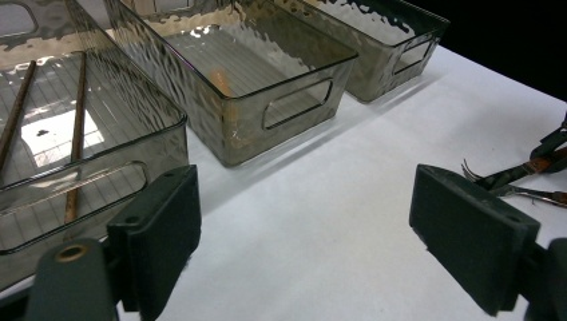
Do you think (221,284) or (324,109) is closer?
(221,284)

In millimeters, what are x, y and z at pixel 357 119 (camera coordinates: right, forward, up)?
(86, 337, 48)

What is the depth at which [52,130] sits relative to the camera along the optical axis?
25.8cm

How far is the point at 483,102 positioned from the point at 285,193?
340 millimetres

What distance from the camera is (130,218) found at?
0.214ft

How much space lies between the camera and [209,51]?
390 millimetres

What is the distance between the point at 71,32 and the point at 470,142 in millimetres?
475

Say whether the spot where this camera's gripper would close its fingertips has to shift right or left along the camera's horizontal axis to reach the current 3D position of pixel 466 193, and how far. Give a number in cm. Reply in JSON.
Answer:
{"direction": "right", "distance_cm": 3.8}

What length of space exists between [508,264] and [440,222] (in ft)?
0.067

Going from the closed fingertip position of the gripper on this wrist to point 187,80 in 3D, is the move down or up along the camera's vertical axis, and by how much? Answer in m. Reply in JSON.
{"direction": "up", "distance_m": 0.074}

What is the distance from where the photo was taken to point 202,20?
427mm

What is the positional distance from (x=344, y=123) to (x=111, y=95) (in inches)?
9.85

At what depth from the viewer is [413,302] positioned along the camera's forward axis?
7.94 inches

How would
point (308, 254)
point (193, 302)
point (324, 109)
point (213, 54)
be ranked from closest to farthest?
point (193, 302) → point (308, 254) → point (324, 109) → point (213, 54)

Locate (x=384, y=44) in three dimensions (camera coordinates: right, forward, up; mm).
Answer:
(107, 307, 123)

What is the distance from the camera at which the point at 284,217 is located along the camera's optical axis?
23.4cm

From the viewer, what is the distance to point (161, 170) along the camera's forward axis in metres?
0.195

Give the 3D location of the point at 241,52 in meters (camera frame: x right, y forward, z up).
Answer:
(-0.058, 0.400, 0.149)

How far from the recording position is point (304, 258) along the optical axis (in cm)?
21.3

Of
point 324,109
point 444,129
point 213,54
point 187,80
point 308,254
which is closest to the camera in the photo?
point 308,254

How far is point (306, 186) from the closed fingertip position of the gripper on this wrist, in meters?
0.147

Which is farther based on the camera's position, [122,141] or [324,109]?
[324,109]

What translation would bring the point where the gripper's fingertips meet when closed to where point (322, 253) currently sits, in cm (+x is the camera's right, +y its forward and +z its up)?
(2.0, 10.4, -6.2)

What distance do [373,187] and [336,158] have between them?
46mm

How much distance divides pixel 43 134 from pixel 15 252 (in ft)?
0.448

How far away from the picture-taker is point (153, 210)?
0.068 m

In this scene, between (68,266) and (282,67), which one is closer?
(68,266)
